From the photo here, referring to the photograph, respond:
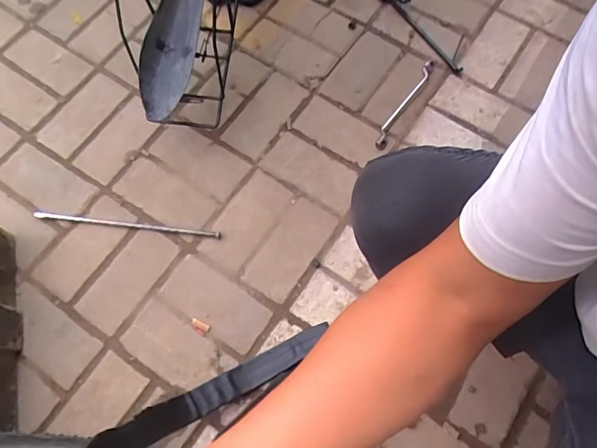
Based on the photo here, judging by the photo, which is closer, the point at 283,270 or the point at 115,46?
the point at 283,270

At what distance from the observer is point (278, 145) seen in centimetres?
83.3

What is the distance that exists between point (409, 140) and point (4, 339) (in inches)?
29.75

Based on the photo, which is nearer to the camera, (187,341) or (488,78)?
(187,341)

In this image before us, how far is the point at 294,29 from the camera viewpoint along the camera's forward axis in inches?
34.07

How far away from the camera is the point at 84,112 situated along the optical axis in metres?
0.852

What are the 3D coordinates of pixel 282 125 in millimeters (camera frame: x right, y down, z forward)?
(-29, -186, 831)

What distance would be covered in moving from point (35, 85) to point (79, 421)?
2.077ft

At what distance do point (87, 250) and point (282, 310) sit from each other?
1.174 feet

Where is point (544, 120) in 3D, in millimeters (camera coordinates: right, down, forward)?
(148, -62, 265)

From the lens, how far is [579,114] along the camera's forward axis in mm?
239

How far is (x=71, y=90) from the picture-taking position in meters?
0.860

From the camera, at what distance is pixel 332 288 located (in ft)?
2.454

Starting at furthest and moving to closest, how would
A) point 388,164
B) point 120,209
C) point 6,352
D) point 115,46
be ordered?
point 115,46
point 120,209
point 6,352
point 388,164

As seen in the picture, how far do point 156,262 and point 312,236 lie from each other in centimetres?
27.2

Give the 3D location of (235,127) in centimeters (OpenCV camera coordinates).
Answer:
(-11.7, -18.0, 82.0)

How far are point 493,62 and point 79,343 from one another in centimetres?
94.1

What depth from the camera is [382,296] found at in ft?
1.092

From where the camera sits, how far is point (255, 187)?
2.616 ft

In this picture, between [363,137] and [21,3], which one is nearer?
[363,137]

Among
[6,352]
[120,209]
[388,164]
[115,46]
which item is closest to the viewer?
[388,164]

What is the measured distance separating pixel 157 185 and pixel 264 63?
1.070ft

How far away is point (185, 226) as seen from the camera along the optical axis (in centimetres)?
77.7
